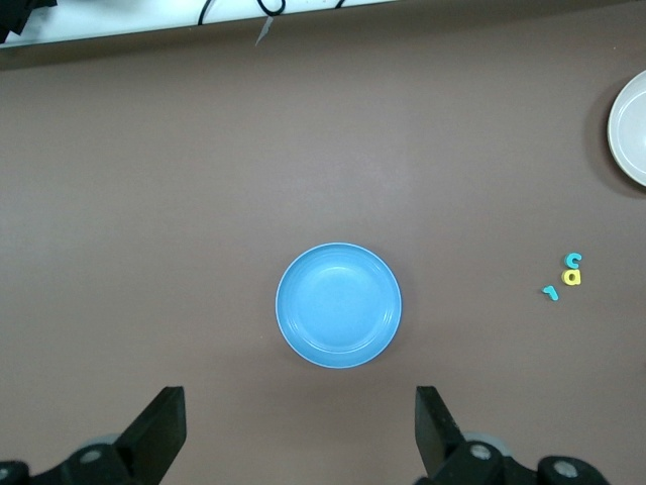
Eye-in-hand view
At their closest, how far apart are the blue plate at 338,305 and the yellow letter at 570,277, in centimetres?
Approximately 26.0 centimeters.
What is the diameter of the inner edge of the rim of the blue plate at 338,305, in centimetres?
Approximately 18.3 centimeters.
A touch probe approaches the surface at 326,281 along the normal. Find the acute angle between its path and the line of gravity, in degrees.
Approximately 1 deg.
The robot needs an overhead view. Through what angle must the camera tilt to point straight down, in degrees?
Approximately 3 deg.
